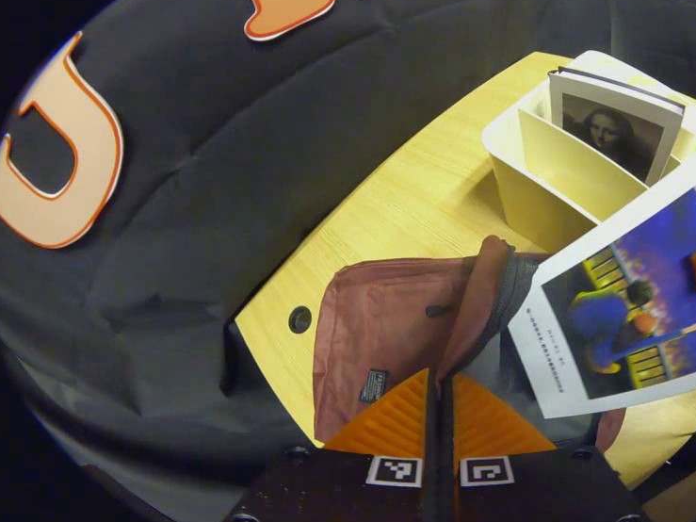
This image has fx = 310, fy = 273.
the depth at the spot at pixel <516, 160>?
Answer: 14 inches
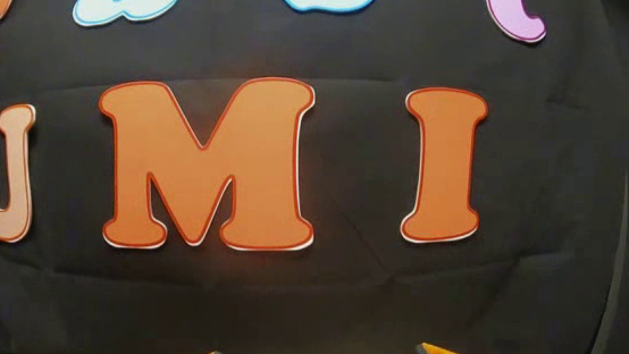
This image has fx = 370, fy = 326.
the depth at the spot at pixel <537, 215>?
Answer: 26 inches
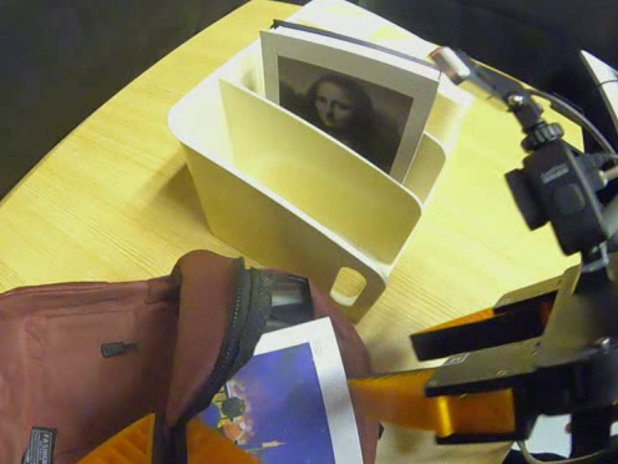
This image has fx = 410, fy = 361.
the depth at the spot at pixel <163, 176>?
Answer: 19 inches
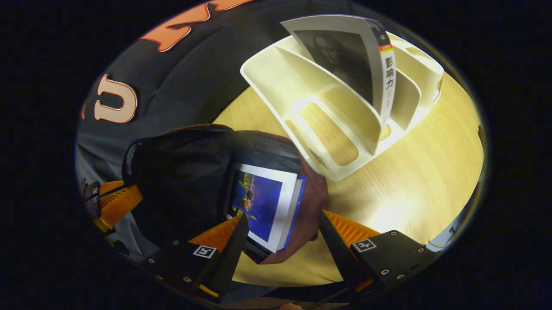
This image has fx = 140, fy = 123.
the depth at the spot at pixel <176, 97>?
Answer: 14 inches
